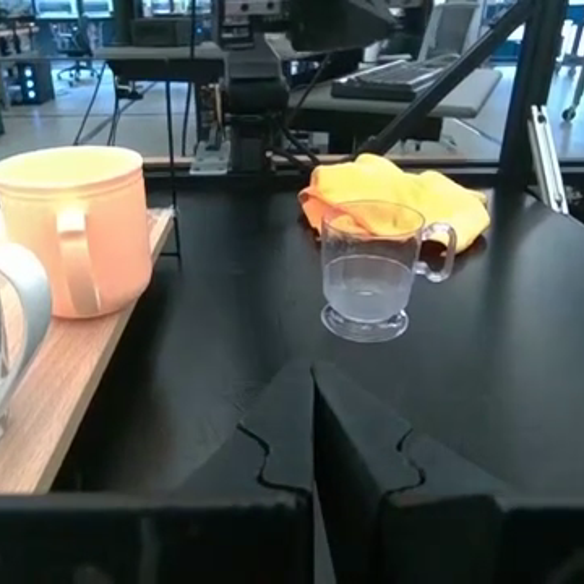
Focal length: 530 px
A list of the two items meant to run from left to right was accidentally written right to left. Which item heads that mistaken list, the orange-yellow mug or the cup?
the cup
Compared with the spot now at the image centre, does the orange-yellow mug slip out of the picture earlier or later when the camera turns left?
later
